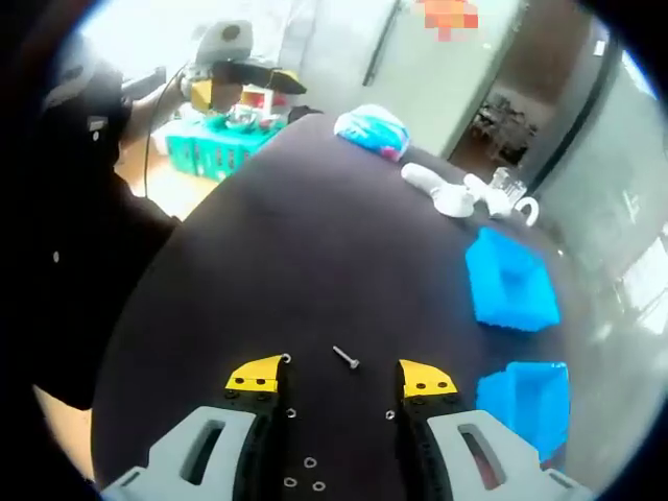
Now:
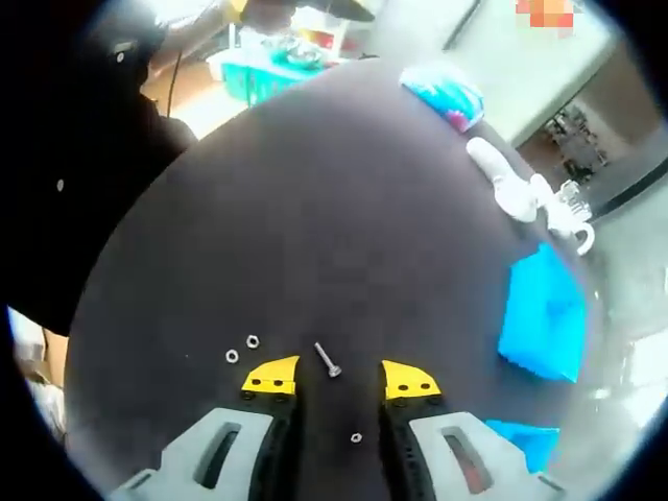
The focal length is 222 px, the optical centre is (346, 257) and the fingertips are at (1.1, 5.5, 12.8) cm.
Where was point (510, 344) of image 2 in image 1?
[486, 312]
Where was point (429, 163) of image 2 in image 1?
[375, 196]
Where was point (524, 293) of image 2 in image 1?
[480, 269]
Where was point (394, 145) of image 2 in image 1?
[344, 189]
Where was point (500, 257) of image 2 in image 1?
[452, 250]
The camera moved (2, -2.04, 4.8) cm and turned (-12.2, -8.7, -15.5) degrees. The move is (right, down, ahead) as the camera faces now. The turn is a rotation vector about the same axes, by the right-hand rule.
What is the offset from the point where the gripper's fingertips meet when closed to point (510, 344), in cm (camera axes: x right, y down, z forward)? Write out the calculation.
Match in image 1: (486, 312)
Lens distortion: too large to triangulate
Depth ~ 15.5 cm
Right of the camera ~ 15.5 cm
Down from the camera ~ 8.2 cm
Offset = (right, down, depth) - fingertips = (15.5, 8.2, 15.5) - (1.1, 5.5, 12.8) = (14.4, 2.7, 2.7) cm
Between the fingers? no
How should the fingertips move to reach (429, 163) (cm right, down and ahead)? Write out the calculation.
Match in image 1: (375, 196)
Lens distortion: too large to triangulate
Depth ~ 21.8 cm
Right of the camera ~ 9.2 cm
Down from the camera ~ -10.5 cm
Offset = (right, down, depth) - fingertips = (9.2, -10.5, 21.8) - (1.1, 5.5, 12.8) = (8.1, -16.0, 9.0) cm
Between the fingers? no
